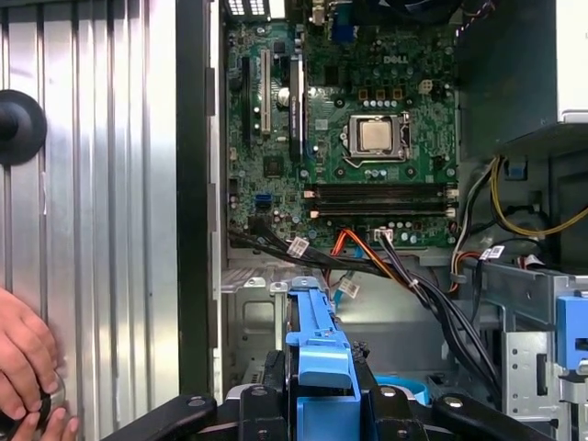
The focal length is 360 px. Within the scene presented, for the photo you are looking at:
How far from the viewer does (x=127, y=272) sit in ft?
1.328

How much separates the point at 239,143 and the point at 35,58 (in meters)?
0.256

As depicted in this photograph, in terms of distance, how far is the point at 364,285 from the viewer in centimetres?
40.5

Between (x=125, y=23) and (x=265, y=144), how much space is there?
214mm

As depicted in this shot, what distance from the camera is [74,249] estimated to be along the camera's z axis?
40.5 cm

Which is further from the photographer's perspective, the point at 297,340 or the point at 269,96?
the point at 269,96

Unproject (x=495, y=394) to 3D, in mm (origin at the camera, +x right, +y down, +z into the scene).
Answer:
(152, 128, 271)

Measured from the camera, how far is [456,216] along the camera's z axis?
38.9 cm

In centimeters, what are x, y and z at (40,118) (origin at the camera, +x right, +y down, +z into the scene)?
(-28.3, -11.9, 40.2)

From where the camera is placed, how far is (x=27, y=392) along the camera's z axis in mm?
363

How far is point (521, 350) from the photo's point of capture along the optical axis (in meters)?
0.242

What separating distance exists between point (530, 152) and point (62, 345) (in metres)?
0.538

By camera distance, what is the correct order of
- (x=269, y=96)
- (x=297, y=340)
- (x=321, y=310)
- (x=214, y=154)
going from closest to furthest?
(x=297, y=340) → (x=321, y=310) → (x=214, y=154) → (x=269, y=96)

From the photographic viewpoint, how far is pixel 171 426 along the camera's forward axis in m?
0.092

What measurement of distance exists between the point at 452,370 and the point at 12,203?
1.734ft

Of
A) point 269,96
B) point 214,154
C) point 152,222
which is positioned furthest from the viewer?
point 152,222

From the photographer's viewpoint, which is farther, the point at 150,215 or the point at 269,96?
the point at 150,215

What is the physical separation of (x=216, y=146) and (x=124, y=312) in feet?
0.868

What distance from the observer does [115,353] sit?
40.5cm

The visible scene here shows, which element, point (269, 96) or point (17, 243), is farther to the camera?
point (17, 243)

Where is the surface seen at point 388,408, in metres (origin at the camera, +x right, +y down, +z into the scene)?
(0.026, 0.051, 0.100)

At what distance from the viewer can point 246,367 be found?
0.397m

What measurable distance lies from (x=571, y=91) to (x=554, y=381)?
7.80 inches
